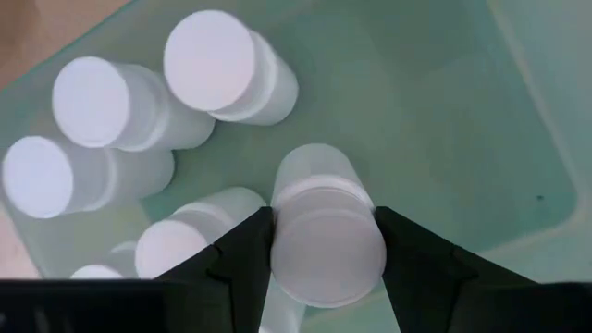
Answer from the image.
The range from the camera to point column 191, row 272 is 6 centimetres.
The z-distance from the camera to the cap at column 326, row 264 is 9 centimetres.
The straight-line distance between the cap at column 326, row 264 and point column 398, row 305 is 2 centimetres.
